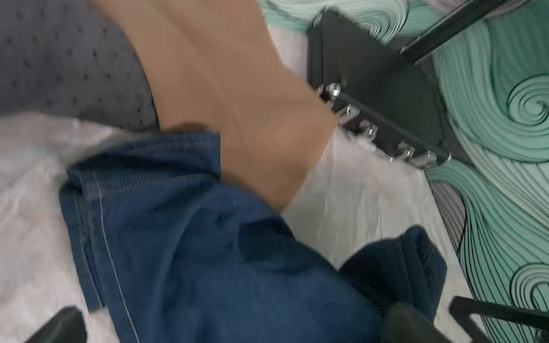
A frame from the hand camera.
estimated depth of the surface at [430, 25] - 69.3 centimetres
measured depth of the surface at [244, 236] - 30.9 centimetres
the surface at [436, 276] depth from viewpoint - 31.5 centimetres
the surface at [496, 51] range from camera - 64.4 centimetres
